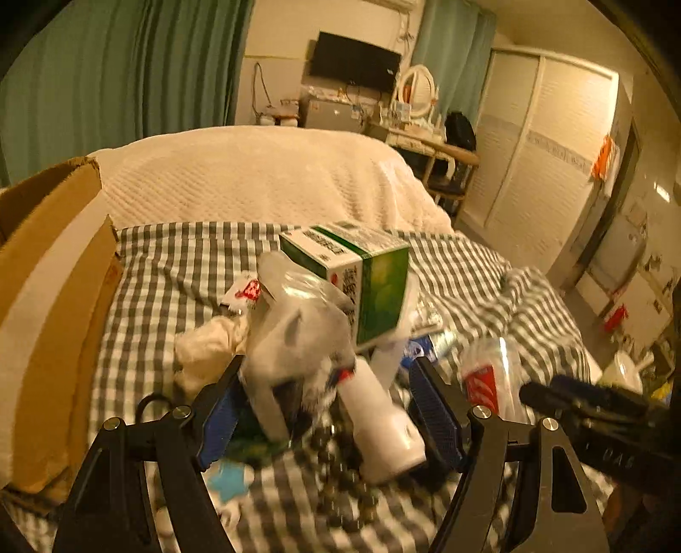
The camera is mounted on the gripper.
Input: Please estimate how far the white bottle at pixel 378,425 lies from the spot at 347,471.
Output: 4.0 cm
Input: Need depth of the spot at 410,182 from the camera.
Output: 51.0 cm
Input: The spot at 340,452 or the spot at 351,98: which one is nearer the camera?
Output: the spot at 340,452
